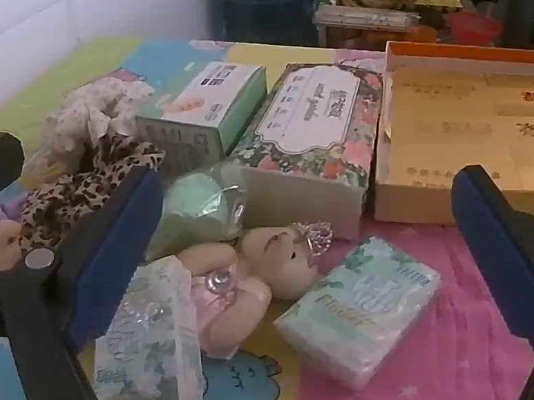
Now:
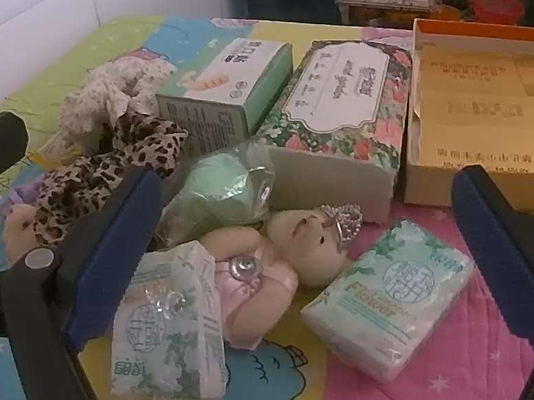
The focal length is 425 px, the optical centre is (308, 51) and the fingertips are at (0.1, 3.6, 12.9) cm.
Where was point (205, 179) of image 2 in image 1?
[182, 197]
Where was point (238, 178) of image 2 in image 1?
[213, 197]
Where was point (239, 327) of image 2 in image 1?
[215, 337]
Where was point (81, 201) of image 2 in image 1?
[64, 218]
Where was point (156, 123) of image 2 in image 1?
[135, 143]
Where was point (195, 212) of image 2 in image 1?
[172, 228]
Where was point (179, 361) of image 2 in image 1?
[157, 368]
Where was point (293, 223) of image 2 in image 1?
[265, 240]
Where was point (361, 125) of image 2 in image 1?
[331, 146]
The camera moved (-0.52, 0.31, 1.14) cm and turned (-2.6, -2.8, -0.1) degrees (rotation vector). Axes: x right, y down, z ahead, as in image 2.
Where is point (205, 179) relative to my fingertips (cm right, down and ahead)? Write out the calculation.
Match in image 1: (182, 197)
Lens distortion: too large to triangulate
Estimated depth ≈ 20.4 cm
Right of the camera ≈ -5.2 cm
Down from the camera ≈ 6.5 cm
From the fingertips = (right, down, depth) - fingertips = (-5.2, 6.5, 20.4) - (0.1, 3.6, 12.9) = (-5.3, 2.9, 7.5) cm
Between the fingers? no
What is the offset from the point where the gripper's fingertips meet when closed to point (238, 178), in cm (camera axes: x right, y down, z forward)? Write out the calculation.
Match in image 1: (213, 197)
Lens distortion: small
Without the rotation = (213, 197) rotated by (2.6, 2.8, 0.1) degrees = (236, 174)
Shift in y = 174 - 178 = -4 px, too small to triangulate
Estimated depth ≈ 21.1 cm
Right of the camera ≈ -3.6 cm
Down from the camera ≈ 6.6 cm
From the fingertips = (right, down, depth) - fingertips = (-3.6, 6.6, 21.1) - (0.1, 3.6, 12.9) = (-3.7, 3.0, 8.2) cm
Between the fingers? no
